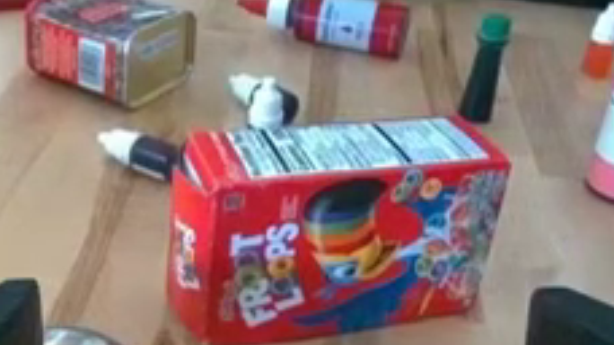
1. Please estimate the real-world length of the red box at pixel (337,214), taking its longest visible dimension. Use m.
0.119 m
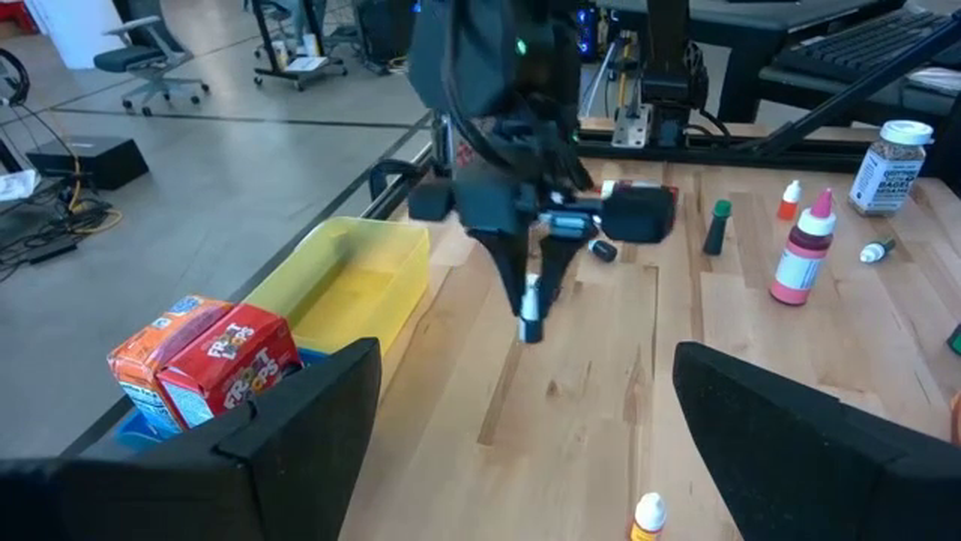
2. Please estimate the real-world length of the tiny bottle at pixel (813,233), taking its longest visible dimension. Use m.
0.100 m
